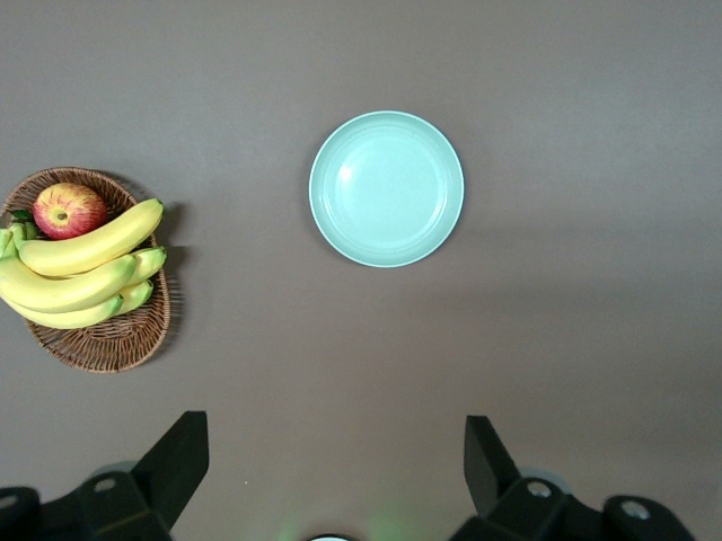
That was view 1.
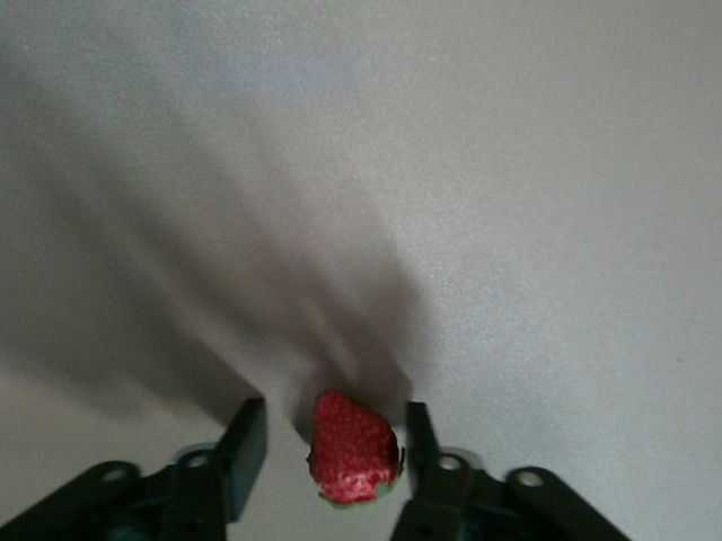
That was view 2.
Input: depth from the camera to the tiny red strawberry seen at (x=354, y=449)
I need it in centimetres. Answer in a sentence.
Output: The depth of the tiny red strawberry seen at (x=354, y=449) is 13.6cm.
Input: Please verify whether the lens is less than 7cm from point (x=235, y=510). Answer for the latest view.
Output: no
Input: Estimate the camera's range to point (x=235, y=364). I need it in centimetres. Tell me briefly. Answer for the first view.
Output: The range from the camera to point (x=235, y=364) is 63.8cm.
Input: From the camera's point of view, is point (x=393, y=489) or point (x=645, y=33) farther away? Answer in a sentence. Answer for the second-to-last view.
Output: Of the pair point (x=645, y=33) and point (x=393, y=489), the one farther out is point (x=393, y=489).
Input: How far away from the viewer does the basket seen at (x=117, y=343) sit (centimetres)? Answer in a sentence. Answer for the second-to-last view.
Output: As far as I can tell, the basket seen at (x=117, y=343) is 61.7cm from the camera.
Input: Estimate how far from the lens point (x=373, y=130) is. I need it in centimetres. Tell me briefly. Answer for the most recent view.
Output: From the lens, point (x=373, y=130) is about 12.9cm away.
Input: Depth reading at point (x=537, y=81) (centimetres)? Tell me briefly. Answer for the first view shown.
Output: The camera is separated from point (x=537, y=81) by 56.0cm.
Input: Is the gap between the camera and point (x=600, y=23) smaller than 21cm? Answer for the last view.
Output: yes
